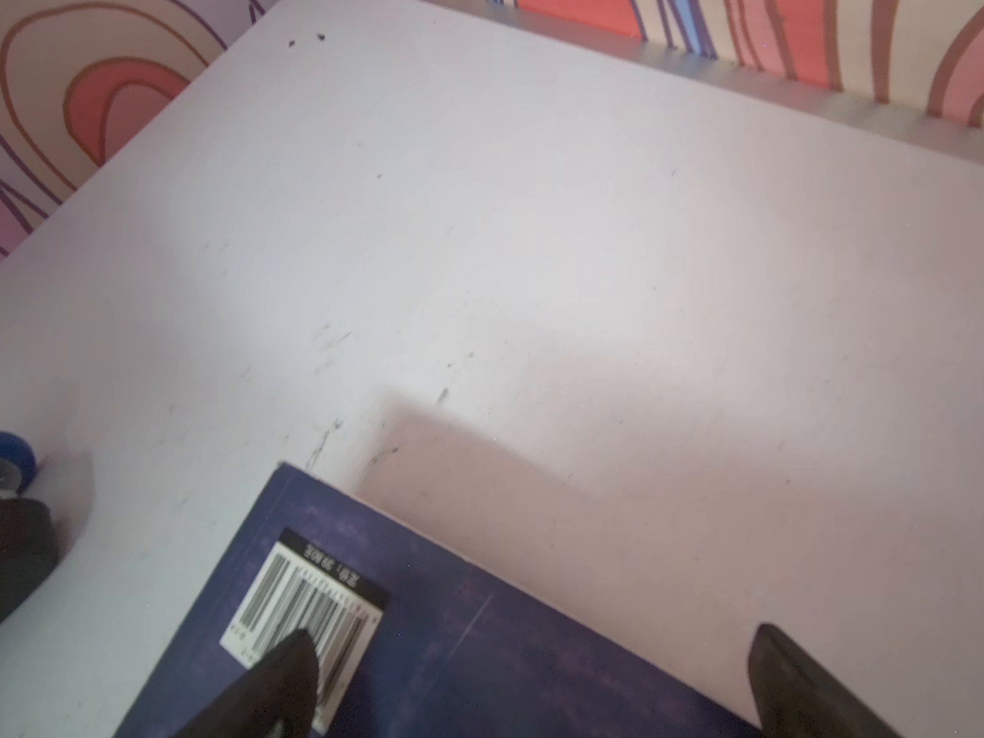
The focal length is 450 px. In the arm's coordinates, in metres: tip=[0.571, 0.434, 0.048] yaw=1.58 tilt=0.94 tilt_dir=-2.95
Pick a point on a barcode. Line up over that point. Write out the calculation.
Barcode: at (291, 602)
Going straight down, the gripper lands at: (565, 647)
Error right in the image ≈ -0.061 m
Error up in the image ≈ 0.010 m
Image right, in the arm's axes = (cos(yaw), sin(yaw)) = (cos(1.58), sin(1.58)) = (-0.009, 1.000)
Image up, in the arm's axes = (-sin(yaw), cos(yaw)) = (-1.000, -0.009)
Move = error right × image right + error up × image up = -0.061 × (-0.009, 1.000) + 0.010 × (-1.000, -0.009) = (-0.009, -0.061) m
New position = tip + move = (0.571, 0.434) + (-0.009, -0.061) = (0.562, 0.373) m
Distance to move = √((-0.009)² + (-0.061)²) = 0.062 m
Lined up to begin with (within 0.02 m)? 0.062 ≥ 0.02, so no
